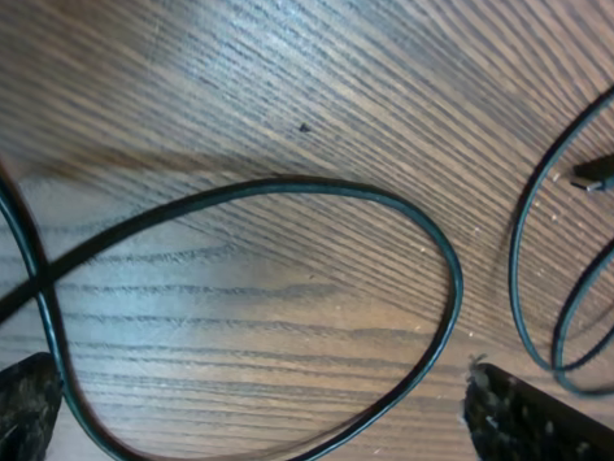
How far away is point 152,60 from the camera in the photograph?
11.1 centimetres

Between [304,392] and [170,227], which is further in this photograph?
[304,392]

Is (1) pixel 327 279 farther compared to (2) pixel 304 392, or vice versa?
(2) pixel 304 392

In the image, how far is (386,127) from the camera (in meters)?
0.143

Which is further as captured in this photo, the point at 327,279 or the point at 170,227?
the point at 327,279

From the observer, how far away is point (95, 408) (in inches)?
6.18

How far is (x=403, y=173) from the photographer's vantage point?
15.3 cm

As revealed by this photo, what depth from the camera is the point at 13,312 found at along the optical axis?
0.129 metres

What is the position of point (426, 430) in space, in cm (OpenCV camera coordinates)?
(6.4, 10.8, 23.3)

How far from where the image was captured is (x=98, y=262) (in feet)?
0.430

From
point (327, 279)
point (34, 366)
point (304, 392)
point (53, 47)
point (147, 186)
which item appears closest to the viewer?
point (34, 366)

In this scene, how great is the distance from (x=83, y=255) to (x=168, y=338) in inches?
1.78

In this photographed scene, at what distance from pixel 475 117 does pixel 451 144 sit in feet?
0.040

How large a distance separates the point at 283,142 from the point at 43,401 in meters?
0.094

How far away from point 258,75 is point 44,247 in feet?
0.274

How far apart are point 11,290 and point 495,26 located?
0.577 feet

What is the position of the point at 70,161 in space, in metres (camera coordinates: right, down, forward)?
(-0.068, -0.020, 0.115)

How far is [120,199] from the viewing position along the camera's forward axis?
0.408 ft

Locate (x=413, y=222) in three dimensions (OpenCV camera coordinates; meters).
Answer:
(0.040, -0.003, 0.165)

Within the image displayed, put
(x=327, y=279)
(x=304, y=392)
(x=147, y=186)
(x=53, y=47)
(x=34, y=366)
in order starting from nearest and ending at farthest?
1. (x=34, y=366)
2. (x=53, y=47)
3. (x=147, y=186)
4. (x=327, y=279)
5. (x=304, y=392)

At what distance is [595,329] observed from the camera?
0.237 m

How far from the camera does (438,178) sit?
0.521 ft

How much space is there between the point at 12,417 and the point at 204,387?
0.102 m
